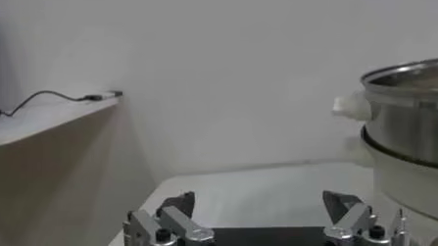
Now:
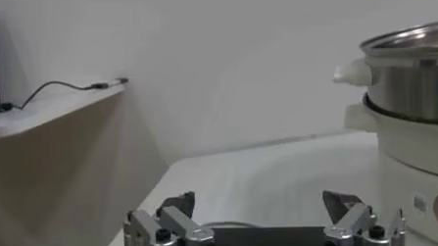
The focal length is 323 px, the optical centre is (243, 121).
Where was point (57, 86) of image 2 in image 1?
[49, 96]
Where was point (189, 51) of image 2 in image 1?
[187, 68]
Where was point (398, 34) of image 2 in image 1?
[398, 68]
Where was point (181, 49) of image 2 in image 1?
[179, 66]
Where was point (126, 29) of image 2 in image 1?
[125, 43]
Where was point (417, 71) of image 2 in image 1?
[417, 112]
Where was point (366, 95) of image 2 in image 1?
[365, 129]
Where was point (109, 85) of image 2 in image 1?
[103, 98]
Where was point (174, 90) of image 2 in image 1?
[169, 106]
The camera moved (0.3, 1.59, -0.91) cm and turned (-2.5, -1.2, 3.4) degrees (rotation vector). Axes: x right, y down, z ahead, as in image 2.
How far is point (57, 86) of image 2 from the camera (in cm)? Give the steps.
Same point in image 1: (49, 96)
Lens distortion: small
With the camera's turn undone = (49, 96) rotated by (2.5, 1.2, -3.4) degrees = (56, 93)
Shift in y = 93 - 86 = 7 px, too small to triangulate
Depth ≈ 78.4 cm
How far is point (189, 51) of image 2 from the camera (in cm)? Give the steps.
Same point in image 1: (187, 68)
Lens distortion: small
With the camera's turn undone = (187, 68) rotated by (2.5, 1.2, -3.4) degrees = (190, 57)
Shift in y = 57 - 51 = 6 px, too small to triangulate
Depth ≈ 73.2 cm
